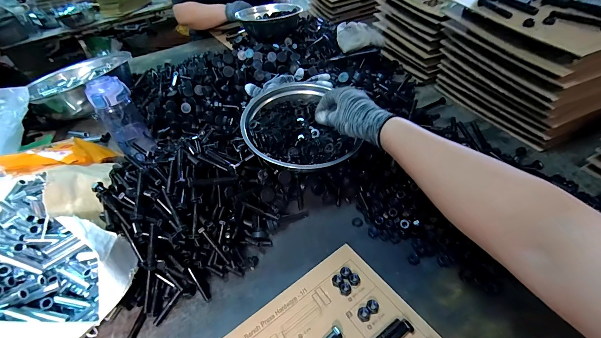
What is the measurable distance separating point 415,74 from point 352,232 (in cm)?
54.2

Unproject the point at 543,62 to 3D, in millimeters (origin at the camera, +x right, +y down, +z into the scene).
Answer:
(397, -174, 462)

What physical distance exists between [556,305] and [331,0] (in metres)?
1.248

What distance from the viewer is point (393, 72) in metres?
0.842

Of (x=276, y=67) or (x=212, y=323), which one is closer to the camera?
(x=212, y=323)

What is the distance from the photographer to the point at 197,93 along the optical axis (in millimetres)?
715

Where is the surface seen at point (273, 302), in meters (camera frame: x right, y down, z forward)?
(-0.039, 0.198, 0.419)

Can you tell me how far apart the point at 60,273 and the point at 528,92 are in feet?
2.764

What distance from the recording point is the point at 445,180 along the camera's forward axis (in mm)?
317

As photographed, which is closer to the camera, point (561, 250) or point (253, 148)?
point (561, 250)

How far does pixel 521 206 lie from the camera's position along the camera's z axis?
255 millimetres

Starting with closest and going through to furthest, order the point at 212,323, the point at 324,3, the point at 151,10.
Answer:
1. the point at 212,323
2. the point at 324,3
3. the point at 151,10

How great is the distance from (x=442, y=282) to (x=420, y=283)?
0.097ft

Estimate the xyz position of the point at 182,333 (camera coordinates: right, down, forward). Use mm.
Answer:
(-171, 239, 409)

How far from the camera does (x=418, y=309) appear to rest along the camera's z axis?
0.385 metres

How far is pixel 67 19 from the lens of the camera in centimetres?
174.8

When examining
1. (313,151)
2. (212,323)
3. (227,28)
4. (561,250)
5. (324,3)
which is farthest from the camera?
(227,28)

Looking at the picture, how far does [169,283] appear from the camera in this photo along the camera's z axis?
0.441m

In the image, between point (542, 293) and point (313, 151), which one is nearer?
point (542, 293)

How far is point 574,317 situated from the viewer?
0.726 feet

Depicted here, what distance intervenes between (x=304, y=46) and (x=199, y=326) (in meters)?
0.737

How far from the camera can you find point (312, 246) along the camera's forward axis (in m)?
0.472
